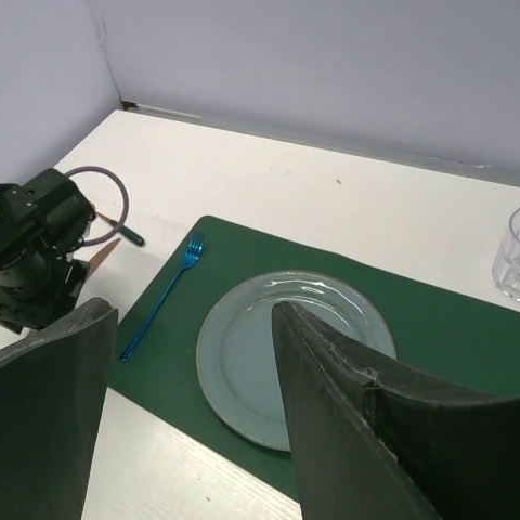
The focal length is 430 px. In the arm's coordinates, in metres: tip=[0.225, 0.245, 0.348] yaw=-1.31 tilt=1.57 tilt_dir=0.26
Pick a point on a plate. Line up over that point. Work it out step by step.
Plate: at (235, 356)
Where the gripper would land: (266, 501)
Offset right in the picture ≈ -0.020 m
Offset up in the picture ≈ 0.149 m
Picture right, in the arm's axes = (cos(yaw), sin(yaw)) = (cos(-1.31), sin(-1.31)) = (0.258, -0.966)
Picture up, in the arm's axes = (-sin(yaw), cos(yaw)) = (0.966, 0.258)
Move = offset right × picture right + offset up × picture up = -0.020 × (0.258, -0.966) + 0.149 × (0.966, 0.258) = (0.139, 0.058) m
New position = tip + move = (0.225, 0.245) + (0.139, 0.058) = (0.364, 0.303) m
Length of the move = √(0.139² + 0.058²) = 0.151 m
Lined up to begin with (within 0.02 m)? 0.151 ≥ 0.02, so no
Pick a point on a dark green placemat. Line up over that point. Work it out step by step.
Dark green placemat: at (470, 341)
Where the gripper would land: (266, 501)
Offset right in the picture ≈ 0.241 m
Offset up in the picture ≈ 0.148 m
Picture right, in the arm's axes = (cos(yaw), sin(yaw)) = (cos(-1.31), sin(-1.31)) = (0.258, -0.966)
Picture up, in the arm's axes = (-sin(yaw), cos(yaw)) = (0.966, 0.258)
Move = offset right × picture right + offset up × picture up = 0.241 × (0.258, -0.966) + 0.148 × (0.966, 0.258) = (0.205, -0.195) m
New position = tip + move = (0.225, 0.245) + (0.205, -0.195) = (0.430, 0.050) m
Length of the move = √(0.205² + (-0.195)²) = 0.283 m
Lined up to begin with (within 0.02 m)? 0.283 ≥ 0.02, so no
